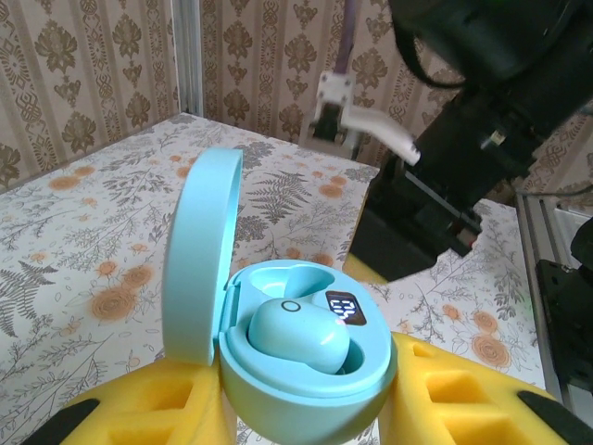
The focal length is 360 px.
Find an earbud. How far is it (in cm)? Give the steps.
Position in the image: (289, 329)
Opposite edges: (252, 317), (349, 348)
Size in the image = √((349 − 252)² + (348 − 317)²) = 102 px
Actual size ≈ 2.0 cm
Distance from the camera = focal length × actual size ÷ size in the image = 360 × 2.0 ÷ 102 = 7.1 cm
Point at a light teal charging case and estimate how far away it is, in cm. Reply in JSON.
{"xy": [295, 403], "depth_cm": 6.2}
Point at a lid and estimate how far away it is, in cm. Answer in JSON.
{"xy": [198, 255], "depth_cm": 5.6}
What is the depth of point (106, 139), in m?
0.682
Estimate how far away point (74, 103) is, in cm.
59.9
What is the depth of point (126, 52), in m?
0.662
